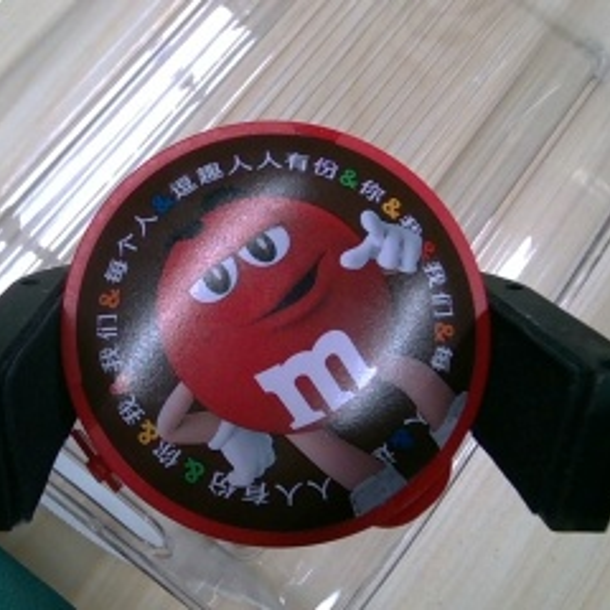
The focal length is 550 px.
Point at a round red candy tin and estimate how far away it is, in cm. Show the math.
Position in the image: (275, 303)
Edges: (64, 334), (486, 334)
Apparent span = 486 - 64 = 422 px
Real span ≈ 6.5 cm
Depth = focal length * real span / apparent span = 550 * 6.5 / 422 = 8.5 cm
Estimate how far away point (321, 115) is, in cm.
22.2
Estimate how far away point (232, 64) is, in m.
0.223
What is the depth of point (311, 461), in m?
0.081
